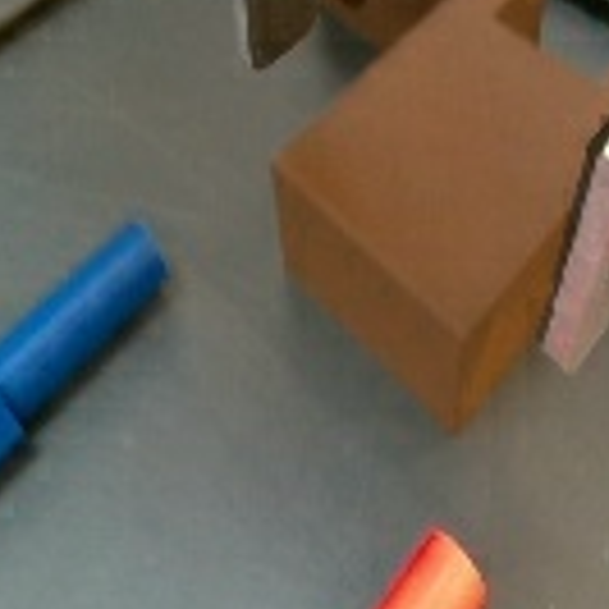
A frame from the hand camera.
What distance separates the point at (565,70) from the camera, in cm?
17.9 centimetres
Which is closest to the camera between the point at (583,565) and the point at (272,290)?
the point at (583,565)
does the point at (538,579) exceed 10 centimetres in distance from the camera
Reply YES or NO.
YES
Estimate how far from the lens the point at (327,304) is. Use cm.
18.6 centimetres
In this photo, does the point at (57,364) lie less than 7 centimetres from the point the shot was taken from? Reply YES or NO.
NO
